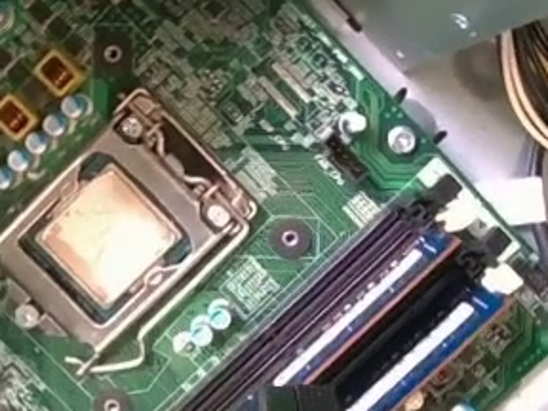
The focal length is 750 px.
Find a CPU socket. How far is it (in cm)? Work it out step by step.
Location: (145, 212)
Edges: (41, 313), (204, 151)
Apparent size = sqrt((204 - 41)**2 + (313 - 151)**2) = 230 px
True size ~ 6.8 cm
Depth = focal length * true size / apparent size = 750 * 6.8 / 230 = 22.2 cm
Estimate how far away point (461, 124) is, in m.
0.229
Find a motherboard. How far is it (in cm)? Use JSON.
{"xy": [73, 191], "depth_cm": 21.8}
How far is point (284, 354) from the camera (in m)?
0.222
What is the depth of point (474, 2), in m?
0.140
